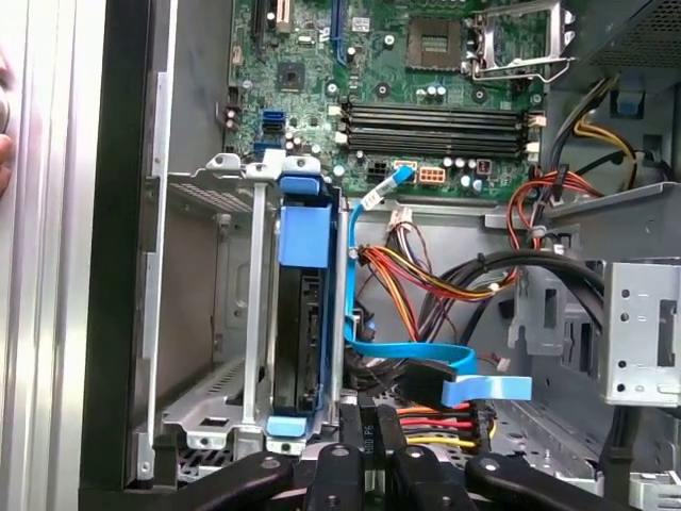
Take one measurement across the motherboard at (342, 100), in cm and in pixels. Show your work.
True span ≈ 24.2 cm
Opposite edges: (228, 100), (543, 100)
Span in pixels = 543 − 228 = 315 px
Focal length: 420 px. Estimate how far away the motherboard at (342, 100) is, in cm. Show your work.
Depth = focal length × true span / span in pixels = 420 × 24.2 / 315 = 32.3 cm
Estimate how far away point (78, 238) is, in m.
0.347
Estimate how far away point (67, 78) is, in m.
0.348
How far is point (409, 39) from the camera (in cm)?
32.4
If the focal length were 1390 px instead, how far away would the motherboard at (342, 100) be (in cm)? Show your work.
Depth = focal length × true span / span in pixels = 1390 × 24.2 / 315 = 106.8 cm
